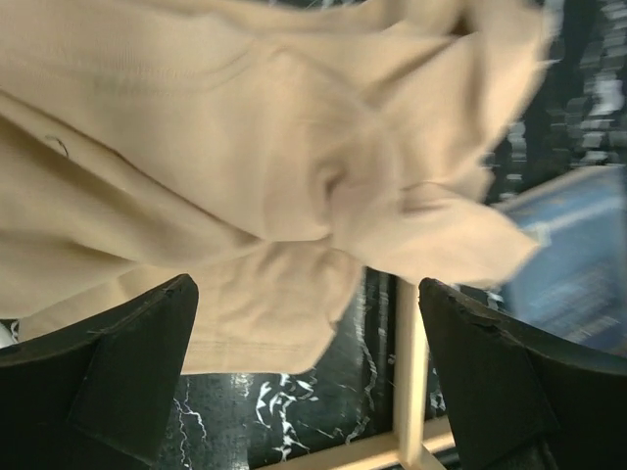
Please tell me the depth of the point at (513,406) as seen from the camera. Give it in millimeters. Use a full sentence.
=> The depth of the point at (513,406) is 82 mm.
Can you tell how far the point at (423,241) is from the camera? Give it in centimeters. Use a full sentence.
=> The camera sees the point at (423,241) at a depth of 26.8 cm.
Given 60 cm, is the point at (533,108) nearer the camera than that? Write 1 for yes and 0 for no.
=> 1
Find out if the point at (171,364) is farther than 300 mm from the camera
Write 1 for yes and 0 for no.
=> 0
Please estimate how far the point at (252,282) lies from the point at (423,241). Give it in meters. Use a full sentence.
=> distance from the point at (252,282) to the point at (423,241) is roughly 0.126 m
